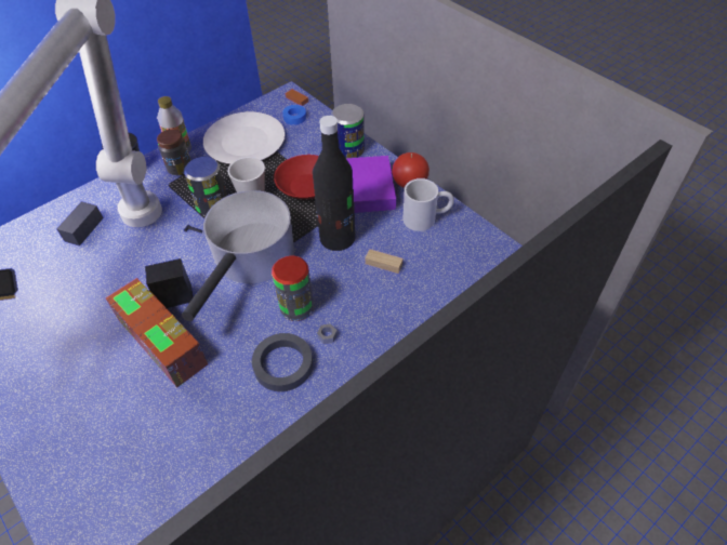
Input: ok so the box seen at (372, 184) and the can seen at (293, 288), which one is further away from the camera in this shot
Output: the box
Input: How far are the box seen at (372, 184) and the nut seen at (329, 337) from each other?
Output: 39 cm
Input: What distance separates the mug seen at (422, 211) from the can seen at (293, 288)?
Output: 34 cm
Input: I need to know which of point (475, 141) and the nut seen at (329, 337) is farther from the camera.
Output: point (475, 141)
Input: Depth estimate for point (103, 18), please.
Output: 105 cm
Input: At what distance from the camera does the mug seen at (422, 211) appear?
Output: 124 cm
